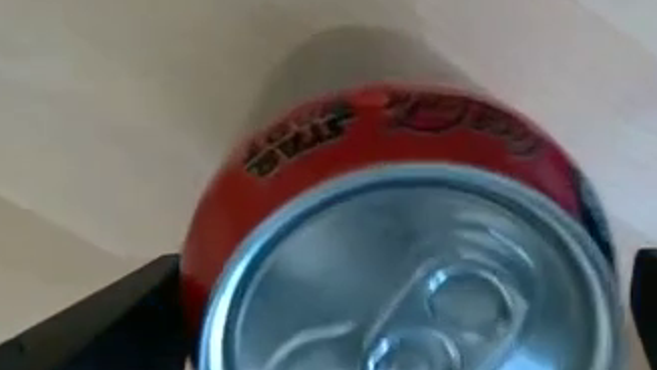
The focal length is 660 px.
- finger-to-can at [402, 302] gap: 0.7 inches
